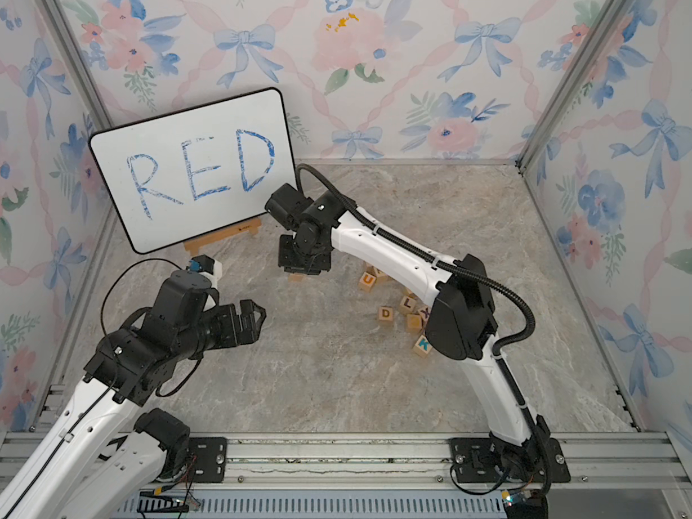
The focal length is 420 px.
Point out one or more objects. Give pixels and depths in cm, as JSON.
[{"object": "wooden letter block D", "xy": [385, 312], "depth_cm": 91.5}, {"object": "wooden letter block U", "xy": [366, 282], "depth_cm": 96.4}]
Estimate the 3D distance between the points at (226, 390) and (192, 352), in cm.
29.7
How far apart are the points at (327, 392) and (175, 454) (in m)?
0.308
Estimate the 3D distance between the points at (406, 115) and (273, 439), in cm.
84.9
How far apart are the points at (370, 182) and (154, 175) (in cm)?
58.7
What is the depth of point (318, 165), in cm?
123.7
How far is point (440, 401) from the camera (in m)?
0.830
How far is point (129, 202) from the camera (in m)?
0.911
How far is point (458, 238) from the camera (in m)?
1.076
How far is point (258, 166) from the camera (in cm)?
98.7
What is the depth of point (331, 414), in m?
0.814
